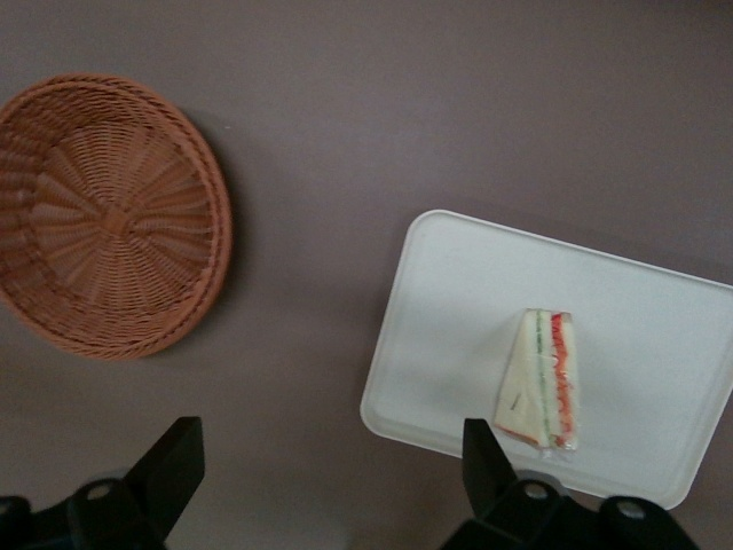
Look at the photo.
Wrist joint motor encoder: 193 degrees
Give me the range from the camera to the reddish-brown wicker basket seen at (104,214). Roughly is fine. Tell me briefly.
50cm, roughly.
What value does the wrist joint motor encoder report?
193 degrees
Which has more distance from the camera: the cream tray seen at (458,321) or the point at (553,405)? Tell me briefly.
the cream tray seen at (458,321)
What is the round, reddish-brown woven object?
A wicker basket
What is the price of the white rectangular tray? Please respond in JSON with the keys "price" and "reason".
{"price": null, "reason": "The price cannot be determined from the photograph."}
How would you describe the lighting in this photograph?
Dim and soft
